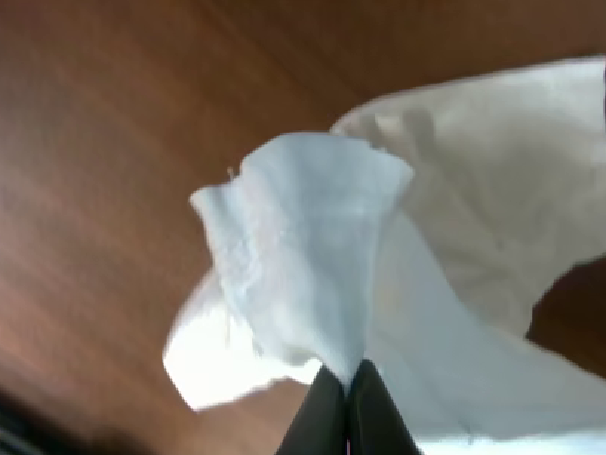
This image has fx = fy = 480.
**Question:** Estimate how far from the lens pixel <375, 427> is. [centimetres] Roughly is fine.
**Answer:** 7 centimetres

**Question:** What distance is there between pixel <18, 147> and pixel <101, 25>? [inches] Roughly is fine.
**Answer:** 4 inches

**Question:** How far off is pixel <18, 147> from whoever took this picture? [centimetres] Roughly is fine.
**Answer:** 36 centimetres

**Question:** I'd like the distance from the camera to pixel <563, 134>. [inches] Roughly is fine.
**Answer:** 15 inches

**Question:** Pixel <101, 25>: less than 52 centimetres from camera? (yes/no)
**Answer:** yes

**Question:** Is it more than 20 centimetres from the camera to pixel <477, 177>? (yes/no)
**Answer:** yes

